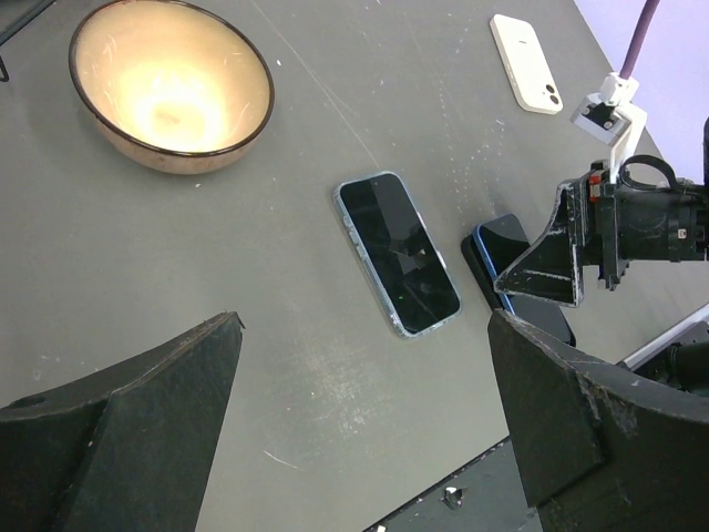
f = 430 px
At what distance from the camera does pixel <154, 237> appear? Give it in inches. Approx. 12.3 inches
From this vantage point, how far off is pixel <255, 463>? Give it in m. Approx. 0.292 metres
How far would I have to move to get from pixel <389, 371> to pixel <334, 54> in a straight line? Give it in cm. Approx. 32.5 centimetres
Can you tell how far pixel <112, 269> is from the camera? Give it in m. Approx. 0.294 metres
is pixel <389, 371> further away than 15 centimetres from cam Yep
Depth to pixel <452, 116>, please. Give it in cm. Approx. 49.4 centimetres
